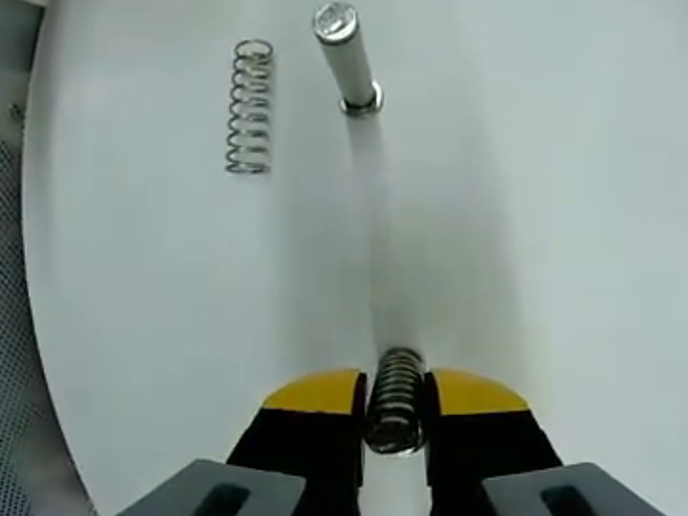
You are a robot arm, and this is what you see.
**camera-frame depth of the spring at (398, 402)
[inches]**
4.1

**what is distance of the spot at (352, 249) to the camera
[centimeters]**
14.5

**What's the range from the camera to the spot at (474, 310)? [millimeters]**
139

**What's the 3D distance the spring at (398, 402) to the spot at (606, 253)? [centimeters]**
9.6

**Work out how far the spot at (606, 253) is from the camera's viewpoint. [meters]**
0.130

